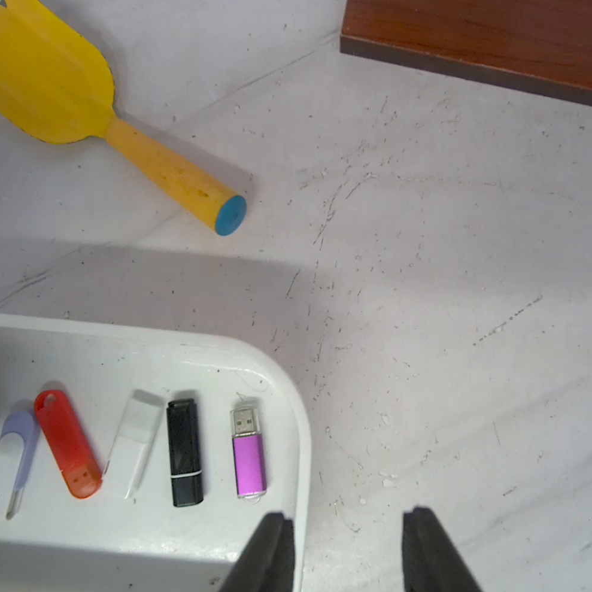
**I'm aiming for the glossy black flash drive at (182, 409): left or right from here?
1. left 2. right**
1

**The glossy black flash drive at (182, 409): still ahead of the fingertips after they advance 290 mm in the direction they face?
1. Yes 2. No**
2

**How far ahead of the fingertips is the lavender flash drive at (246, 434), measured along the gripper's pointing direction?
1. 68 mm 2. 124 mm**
2

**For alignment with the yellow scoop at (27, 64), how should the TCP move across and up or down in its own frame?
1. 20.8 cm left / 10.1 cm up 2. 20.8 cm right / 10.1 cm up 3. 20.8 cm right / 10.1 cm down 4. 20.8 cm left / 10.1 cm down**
1

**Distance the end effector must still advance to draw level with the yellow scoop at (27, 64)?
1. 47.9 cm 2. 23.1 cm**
2

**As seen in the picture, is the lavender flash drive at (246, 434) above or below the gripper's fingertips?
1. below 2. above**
2

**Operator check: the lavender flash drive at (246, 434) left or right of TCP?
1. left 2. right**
1

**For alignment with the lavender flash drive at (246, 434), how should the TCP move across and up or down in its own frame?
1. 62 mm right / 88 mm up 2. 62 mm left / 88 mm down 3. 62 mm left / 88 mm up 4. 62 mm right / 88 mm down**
2

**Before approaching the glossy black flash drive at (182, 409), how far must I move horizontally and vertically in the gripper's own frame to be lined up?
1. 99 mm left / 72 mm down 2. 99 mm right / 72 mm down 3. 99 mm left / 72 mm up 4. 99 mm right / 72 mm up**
1

